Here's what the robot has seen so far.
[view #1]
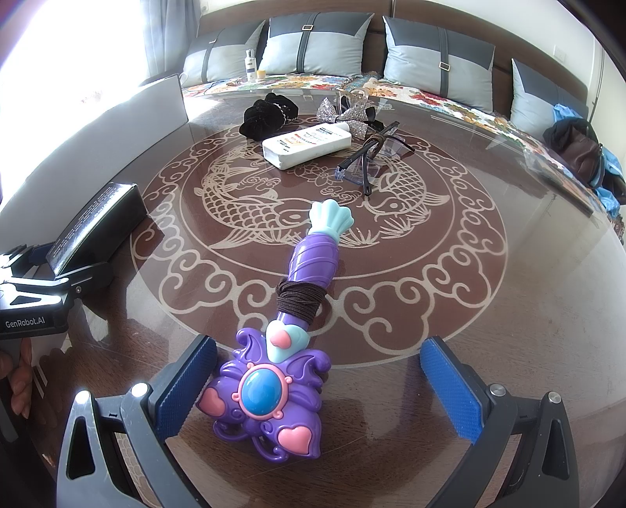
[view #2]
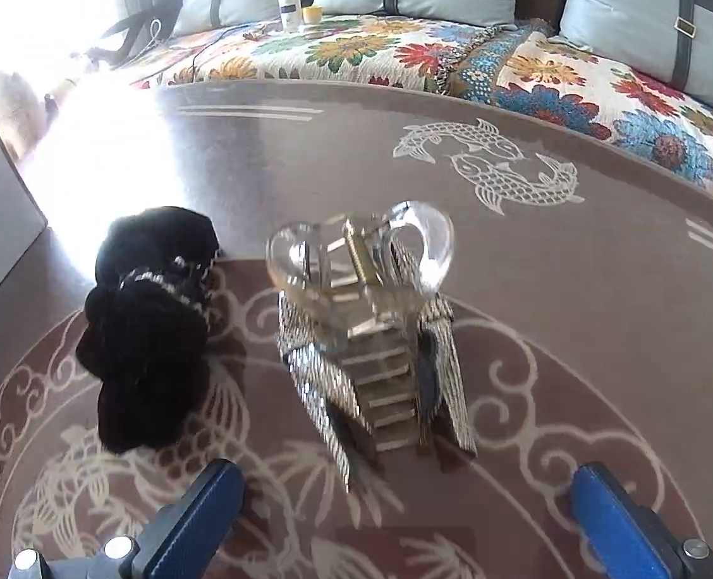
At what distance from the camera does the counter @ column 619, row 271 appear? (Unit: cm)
It's roughly 14.5cm from the lens.
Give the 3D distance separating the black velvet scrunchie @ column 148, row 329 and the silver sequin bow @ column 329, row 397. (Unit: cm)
5.9cm or so.
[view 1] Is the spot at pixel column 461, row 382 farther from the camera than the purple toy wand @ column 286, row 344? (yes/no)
no
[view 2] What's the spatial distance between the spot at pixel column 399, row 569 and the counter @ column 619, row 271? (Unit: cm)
They're about 15.0cm apart.
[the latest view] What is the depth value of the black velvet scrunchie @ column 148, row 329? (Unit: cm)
Its depth is about 10.4cm.
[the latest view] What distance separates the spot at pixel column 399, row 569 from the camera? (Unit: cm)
Looks like 8.5cm.
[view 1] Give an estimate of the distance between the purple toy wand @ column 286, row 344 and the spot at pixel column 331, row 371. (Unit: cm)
~3.1cm
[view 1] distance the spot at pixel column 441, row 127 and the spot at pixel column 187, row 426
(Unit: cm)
Best guess: 46.1cm.
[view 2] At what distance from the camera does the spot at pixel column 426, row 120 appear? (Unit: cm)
The camera is 23.9cm from the spot at pixel column 426, row 120.
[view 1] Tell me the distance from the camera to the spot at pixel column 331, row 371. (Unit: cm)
I'd say 10.6cm.
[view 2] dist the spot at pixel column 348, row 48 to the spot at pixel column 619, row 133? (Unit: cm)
I'd say 46.1cm.
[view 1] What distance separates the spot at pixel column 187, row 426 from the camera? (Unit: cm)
Close to 8.6cm.
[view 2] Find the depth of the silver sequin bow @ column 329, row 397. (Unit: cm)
Roughly 9.4cm from the viewpoint.
